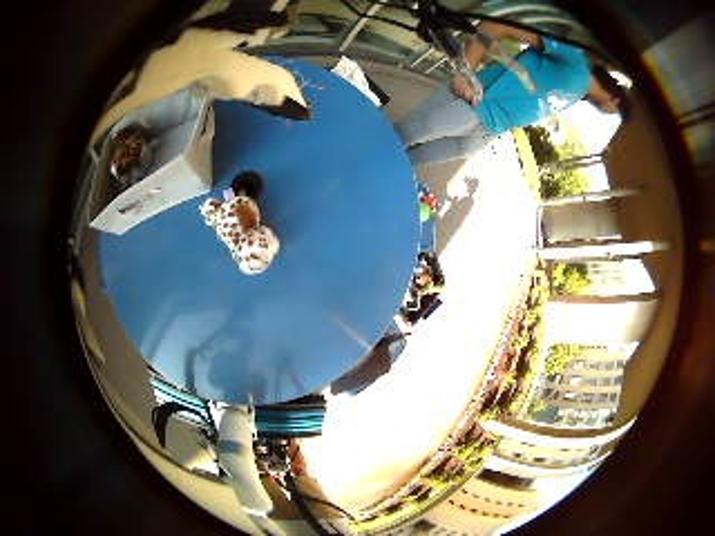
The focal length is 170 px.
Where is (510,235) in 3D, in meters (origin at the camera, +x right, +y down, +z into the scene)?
(3.728, -0.360, 3.715)

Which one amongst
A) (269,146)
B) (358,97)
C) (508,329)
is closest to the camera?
(269,146)

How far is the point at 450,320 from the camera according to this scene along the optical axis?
211.7cm

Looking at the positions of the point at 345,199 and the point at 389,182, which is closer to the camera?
the point at 345,199

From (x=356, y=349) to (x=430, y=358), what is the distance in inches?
79.37

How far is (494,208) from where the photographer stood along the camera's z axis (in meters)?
3.219

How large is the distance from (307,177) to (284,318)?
13.09 inches

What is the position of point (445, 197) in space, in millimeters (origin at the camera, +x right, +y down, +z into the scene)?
(1001, -696, 2119)

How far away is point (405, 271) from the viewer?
21.03 inches

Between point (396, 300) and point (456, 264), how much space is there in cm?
204.5

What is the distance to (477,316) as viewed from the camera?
2568 mm

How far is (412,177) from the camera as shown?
570mm

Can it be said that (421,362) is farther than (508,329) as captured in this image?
No

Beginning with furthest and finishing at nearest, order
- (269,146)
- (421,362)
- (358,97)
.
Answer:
(421,362) > (358,97) > (269,146)

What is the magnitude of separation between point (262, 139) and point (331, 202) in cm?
23.6

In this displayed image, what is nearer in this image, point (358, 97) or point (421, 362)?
point (358, 97)

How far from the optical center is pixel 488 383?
9.208ft

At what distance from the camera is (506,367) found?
2937mm

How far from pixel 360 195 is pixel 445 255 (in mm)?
1895

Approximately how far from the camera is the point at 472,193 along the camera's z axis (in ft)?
8.617

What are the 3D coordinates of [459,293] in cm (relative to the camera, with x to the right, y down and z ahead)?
(126.9, 65.2, 224.8)

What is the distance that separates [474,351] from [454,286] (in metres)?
1.652

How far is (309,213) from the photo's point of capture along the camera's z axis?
0.377m
